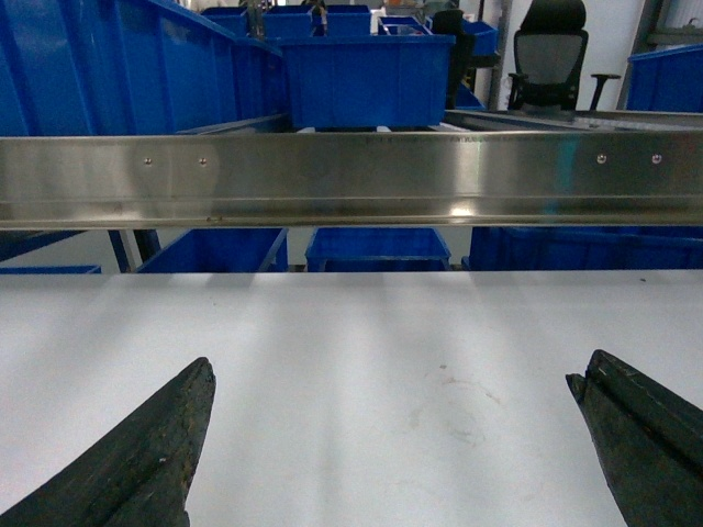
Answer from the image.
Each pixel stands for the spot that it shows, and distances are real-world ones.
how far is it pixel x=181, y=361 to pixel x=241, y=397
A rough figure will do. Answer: 3 inches
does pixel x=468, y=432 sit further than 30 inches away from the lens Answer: No
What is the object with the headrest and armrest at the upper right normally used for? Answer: Sitting on
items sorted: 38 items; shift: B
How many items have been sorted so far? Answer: 38 items
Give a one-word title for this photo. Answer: Workstation
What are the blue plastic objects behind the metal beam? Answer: Storage bins
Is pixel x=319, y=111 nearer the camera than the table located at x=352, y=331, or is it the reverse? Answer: The table located at x=352, y=331
